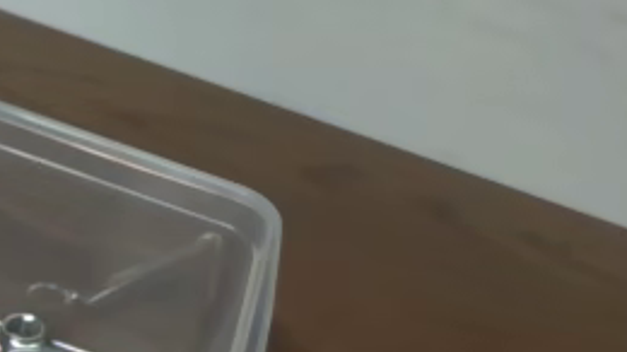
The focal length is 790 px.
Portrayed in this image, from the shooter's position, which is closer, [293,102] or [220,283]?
[220,283]

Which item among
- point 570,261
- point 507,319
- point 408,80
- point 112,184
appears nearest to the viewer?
point 112,184

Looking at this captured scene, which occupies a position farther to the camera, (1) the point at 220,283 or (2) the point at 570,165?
(2) the point at 570,165

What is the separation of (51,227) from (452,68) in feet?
1.196

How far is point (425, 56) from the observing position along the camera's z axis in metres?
0.589

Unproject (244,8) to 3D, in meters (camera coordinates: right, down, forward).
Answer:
(-0.052, -0.125, 0.586)

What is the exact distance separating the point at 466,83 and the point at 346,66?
0.091 meters

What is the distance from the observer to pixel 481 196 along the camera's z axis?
602 mm

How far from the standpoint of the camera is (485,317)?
1.515 ft

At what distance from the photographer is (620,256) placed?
590mm

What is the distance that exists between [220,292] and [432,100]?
343mm

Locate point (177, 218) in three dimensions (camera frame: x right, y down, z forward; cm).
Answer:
(-5.2, 1.6, 29.7)

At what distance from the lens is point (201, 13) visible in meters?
0.591

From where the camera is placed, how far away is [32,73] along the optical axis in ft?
1.748

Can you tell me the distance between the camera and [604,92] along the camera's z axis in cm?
58.9

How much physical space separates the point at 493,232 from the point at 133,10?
31.4cm

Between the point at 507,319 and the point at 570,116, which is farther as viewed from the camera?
the point at 570,116

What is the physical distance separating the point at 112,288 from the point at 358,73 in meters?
0.328

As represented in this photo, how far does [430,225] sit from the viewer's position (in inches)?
21.10

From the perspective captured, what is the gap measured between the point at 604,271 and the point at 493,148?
12.3 cm

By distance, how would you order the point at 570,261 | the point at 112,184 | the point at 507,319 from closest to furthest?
the point at 112,184 → the point at 507,319 → the point at 570,261

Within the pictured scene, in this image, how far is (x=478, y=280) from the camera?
0.495m

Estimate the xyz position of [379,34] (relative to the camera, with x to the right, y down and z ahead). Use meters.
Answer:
(0.048, -0.104, 0.585)
